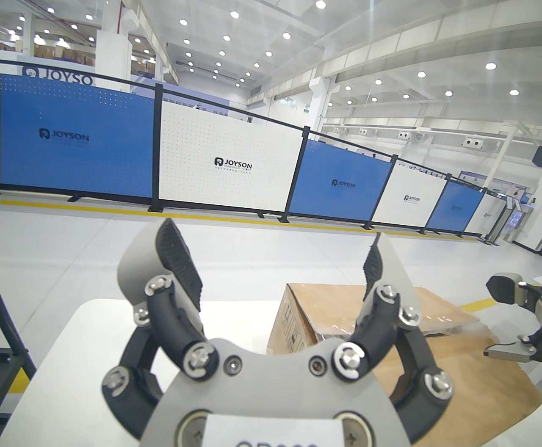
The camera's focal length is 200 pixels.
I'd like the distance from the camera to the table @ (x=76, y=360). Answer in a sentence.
It's roughly 29 cm from the lens.

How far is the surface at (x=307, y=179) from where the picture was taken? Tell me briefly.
254 cm.

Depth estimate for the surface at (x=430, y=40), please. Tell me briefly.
592 cm, roughly.

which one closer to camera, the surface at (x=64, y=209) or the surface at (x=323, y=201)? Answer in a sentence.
The surface at (x=64, y=209) is in front.

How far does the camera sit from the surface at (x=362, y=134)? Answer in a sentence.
I'd estimate 897 cm.

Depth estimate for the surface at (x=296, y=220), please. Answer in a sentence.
It's roughly 279 cm from the lens.

